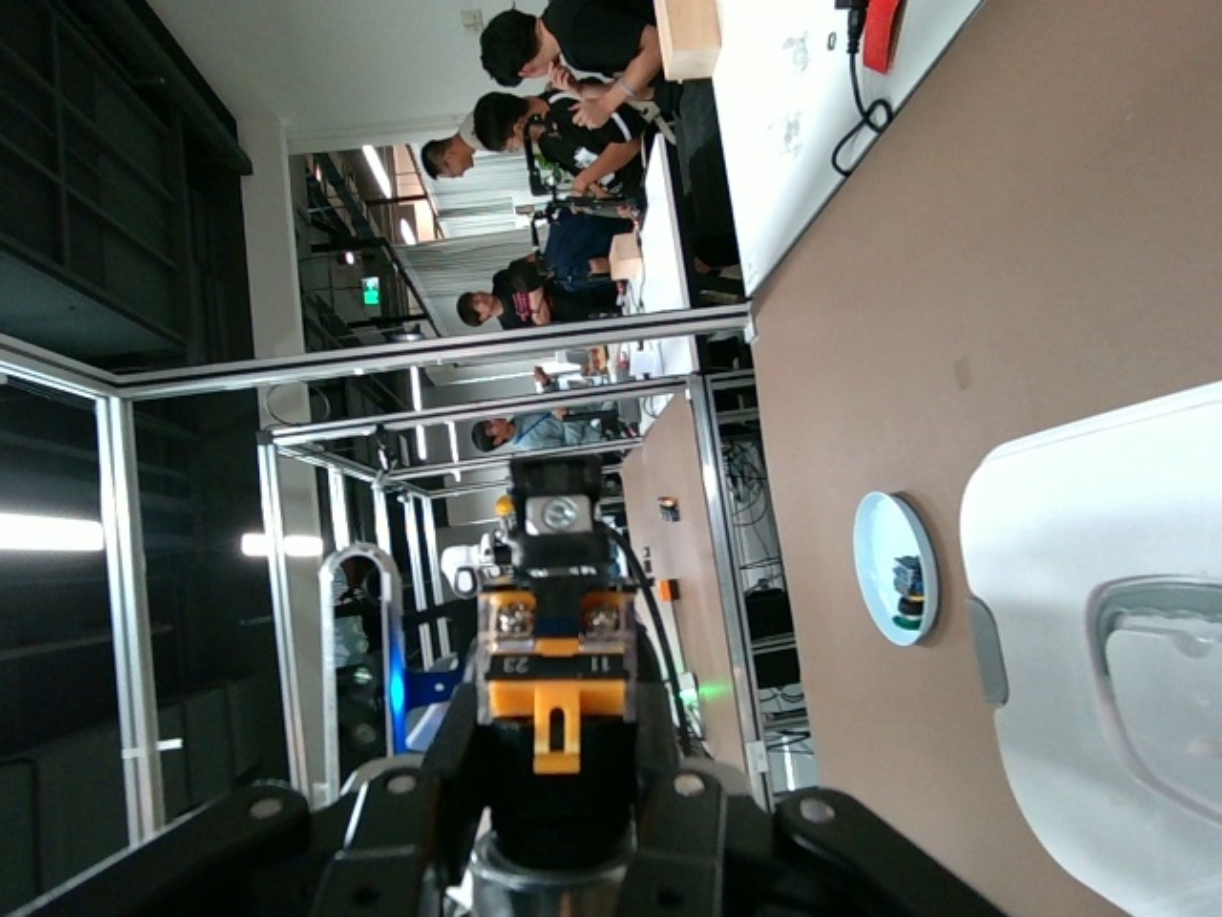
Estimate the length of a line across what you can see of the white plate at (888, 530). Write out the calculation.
Physical size ≈ 18.0 cm
Edge pixels: (883, 494), (908, 644)
Apparent size = √((908 - 883)² + (644 - 494)²) = 152 px
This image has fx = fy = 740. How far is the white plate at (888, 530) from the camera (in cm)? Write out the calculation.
Distance = focal length · physical size / apparent size = 740 · 18.0 / 152 = 87.6 cm
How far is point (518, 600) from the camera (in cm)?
14.7
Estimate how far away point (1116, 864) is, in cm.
35.6
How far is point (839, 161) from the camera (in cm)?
93.6
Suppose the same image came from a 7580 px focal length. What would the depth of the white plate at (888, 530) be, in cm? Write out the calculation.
Distance = focal length · physical size / apparent size = 7580 · 18.0 / 152 = 897.6 cm
